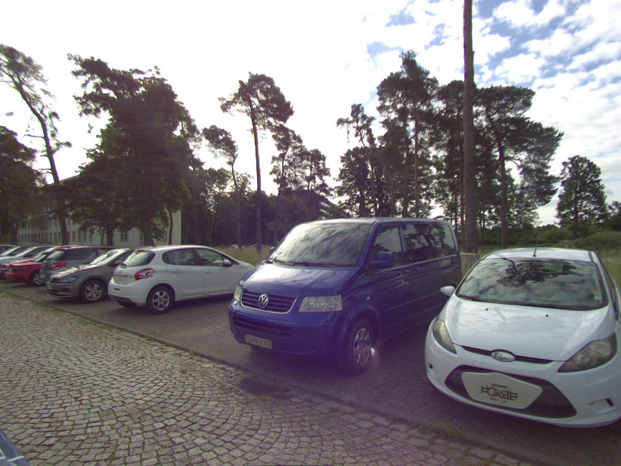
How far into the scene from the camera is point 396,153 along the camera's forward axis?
1819 inches

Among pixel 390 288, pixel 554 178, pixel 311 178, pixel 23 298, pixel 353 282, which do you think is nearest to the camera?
pixel 353 282

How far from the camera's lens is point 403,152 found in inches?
1664

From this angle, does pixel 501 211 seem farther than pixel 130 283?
Yes

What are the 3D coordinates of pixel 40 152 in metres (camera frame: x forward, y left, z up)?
(35.53, 25.71, 7.42)

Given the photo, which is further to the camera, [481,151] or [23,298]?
[481,151]

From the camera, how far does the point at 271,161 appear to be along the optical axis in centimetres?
6857

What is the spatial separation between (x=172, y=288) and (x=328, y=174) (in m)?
55.1

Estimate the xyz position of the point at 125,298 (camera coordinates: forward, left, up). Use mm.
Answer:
(8159, 3997, -1377)

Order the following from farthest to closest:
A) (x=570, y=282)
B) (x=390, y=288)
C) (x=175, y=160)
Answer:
(x=175, y=160), (x=570, y=282), (x=390, y=288)

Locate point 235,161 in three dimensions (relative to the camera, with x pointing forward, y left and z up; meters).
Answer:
(59.00, 11.58, 10.73)

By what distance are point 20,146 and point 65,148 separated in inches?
172

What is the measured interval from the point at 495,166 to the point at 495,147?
2591 millimetres

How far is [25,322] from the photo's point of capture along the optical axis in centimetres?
758

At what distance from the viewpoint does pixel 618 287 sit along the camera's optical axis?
391cm

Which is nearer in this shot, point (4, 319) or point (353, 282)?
point (353, 282)

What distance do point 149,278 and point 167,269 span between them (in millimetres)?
452

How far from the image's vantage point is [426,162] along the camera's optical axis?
40465 mm

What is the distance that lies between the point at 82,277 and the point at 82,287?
0.25 m

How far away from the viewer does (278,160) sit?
225 ft

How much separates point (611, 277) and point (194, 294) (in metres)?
7.68

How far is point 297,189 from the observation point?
66518 mm

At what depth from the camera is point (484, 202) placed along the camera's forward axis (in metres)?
56.0
